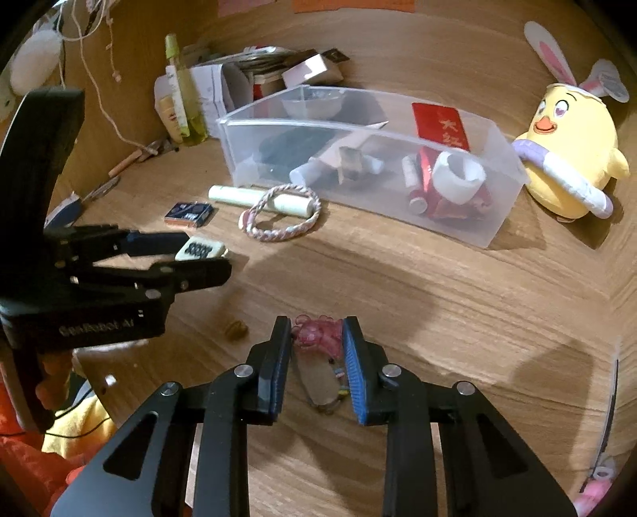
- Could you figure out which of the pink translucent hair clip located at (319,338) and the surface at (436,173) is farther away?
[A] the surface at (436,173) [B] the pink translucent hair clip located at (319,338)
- [A]
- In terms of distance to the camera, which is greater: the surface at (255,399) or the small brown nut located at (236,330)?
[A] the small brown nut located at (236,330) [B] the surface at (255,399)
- [A]
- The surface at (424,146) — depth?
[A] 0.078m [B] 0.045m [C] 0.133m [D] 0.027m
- [C]
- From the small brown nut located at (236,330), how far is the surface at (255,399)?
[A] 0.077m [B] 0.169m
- [A]
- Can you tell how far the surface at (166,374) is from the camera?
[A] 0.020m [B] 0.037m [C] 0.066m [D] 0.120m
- [D]
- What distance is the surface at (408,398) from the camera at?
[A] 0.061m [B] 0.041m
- [A]
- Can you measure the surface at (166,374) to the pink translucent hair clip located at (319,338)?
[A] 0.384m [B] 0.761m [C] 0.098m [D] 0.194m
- [C]
